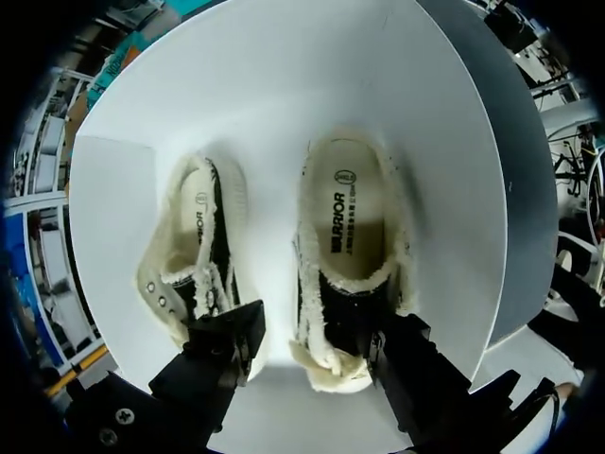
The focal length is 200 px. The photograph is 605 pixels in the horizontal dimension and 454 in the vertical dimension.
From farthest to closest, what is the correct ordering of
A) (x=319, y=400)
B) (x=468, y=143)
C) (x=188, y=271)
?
(x=319, y=400) → (x=188, y=271) → (x=468, y=143)

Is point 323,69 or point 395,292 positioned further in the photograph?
point 323,69

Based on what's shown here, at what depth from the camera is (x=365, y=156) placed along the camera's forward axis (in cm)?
14.9

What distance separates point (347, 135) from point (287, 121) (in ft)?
0.237

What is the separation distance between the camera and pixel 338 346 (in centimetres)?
12.8

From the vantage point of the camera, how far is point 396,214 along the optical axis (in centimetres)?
12.4

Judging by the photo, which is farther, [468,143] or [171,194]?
[171,194]

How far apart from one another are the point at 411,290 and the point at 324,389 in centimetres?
11.3

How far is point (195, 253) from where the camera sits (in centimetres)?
18.6

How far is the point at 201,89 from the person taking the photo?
13.3cm

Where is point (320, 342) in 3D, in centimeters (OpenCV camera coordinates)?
(0.8, 7.2, 11.7)

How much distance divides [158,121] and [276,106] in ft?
0.452

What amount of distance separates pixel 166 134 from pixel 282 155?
16.2 centimetres

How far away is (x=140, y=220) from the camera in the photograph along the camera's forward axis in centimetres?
17.7

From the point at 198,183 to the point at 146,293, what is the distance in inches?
4.68

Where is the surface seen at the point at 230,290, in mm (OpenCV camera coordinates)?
(-70, 52, 165)

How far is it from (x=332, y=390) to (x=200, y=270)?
14.2 cm

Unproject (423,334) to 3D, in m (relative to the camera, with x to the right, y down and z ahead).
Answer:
(0.053, 0.046, 0.072)

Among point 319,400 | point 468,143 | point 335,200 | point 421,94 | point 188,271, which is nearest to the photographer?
point 468,143

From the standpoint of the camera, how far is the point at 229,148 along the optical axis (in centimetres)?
19.0

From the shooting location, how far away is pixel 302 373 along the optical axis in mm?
221

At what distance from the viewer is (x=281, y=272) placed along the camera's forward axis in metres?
0.203

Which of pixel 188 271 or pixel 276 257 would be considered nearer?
pixel 188 271
